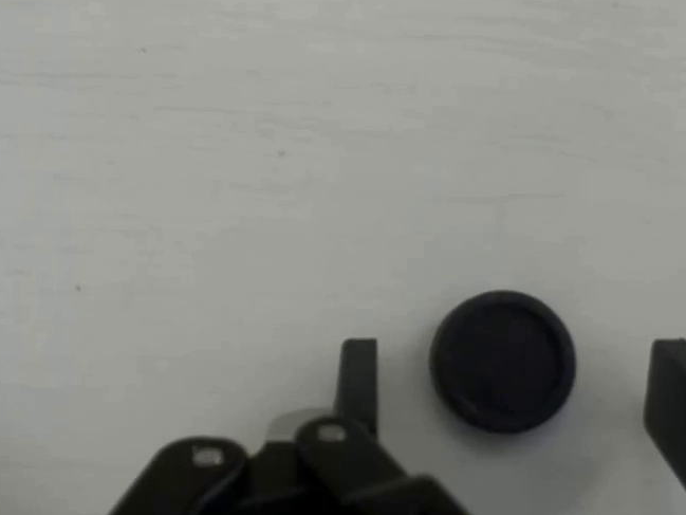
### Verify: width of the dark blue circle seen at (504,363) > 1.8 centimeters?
yes

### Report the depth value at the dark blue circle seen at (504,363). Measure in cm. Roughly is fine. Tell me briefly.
17 centimeters.

